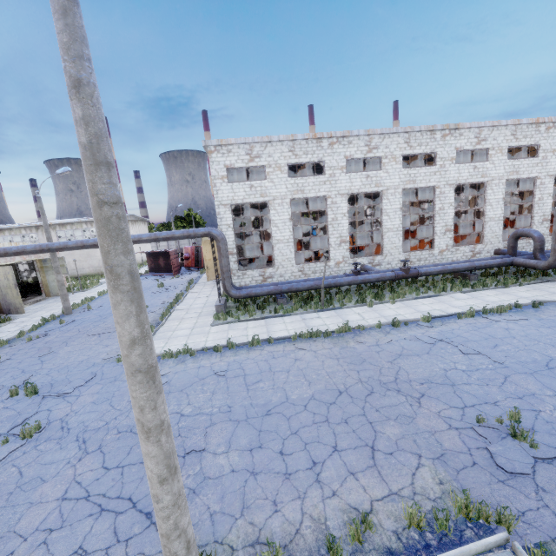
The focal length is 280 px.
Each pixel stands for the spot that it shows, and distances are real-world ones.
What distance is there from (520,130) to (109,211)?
1206 inches

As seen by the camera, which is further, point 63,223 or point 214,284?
point 63,223

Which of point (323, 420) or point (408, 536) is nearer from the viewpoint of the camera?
point (408, 536)

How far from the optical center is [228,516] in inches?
207

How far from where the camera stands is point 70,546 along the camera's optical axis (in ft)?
16.4

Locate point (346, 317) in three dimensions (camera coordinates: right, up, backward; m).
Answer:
(3.63, -2.11, -14.81)

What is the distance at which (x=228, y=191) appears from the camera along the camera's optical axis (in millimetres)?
20516

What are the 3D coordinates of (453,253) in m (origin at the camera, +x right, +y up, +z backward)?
(14.82, 2.10, -23.53)

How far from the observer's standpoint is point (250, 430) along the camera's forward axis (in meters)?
7.38

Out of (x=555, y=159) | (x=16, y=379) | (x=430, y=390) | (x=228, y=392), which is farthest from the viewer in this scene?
(x=555, y=159)

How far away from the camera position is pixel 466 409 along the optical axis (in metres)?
7.38

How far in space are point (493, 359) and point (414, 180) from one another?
16.6m

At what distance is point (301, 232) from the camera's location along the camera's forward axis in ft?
131

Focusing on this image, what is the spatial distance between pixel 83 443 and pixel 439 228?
25.6 m

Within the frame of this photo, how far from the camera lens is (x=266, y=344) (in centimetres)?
1248

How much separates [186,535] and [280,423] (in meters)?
3.66

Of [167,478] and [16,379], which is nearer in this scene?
[167,478]

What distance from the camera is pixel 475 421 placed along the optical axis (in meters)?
6.93

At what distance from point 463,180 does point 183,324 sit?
23.9 m

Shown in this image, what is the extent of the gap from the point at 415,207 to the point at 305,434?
41.6 metres

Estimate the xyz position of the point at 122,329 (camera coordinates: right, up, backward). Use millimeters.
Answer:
(-1923, -637, -3428)

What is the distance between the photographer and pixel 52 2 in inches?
111

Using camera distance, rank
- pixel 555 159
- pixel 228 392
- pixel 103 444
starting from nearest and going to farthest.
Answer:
pixel 103 444 < pixel 228 392 < pixel 555 159
